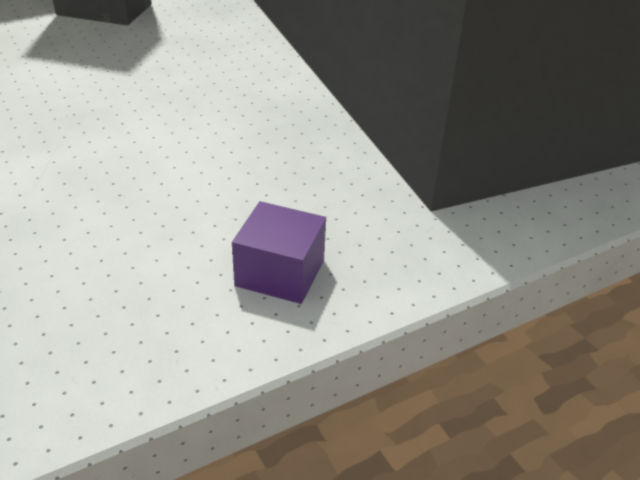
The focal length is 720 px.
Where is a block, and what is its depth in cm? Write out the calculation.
Pixel: (279, 251)
Edges: (266, 294), (288, 208)
Span in pixels = √((288 − 266)² + (294 − 208)²) = 89 px
Physical span ≈ 3.4 cm
Distance from the camera = focal length × physical span / span in pixels = 720 × 3.4 / 89 = 27.5 cm
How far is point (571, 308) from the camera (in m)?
1.18
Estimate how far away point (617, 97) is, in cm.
31.5
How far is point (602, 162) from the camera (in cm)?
33.9
